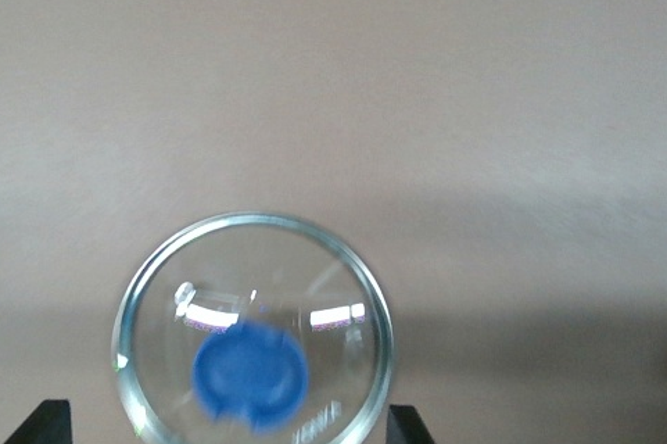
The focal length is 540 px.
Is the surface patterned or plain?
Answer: The surface is mostly plain, with a greyish-brown colour and some soft shadows.
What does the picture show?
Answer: A round, clear glass object with a blue round piece at its middle sits on a greyish-brown surface, with two dark gripper tips at the bottom edge.
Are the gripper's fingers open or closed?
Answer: The gripper's fingers are open, spread apart.
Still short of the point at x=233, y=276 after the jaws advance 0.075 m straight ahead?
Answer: Yes
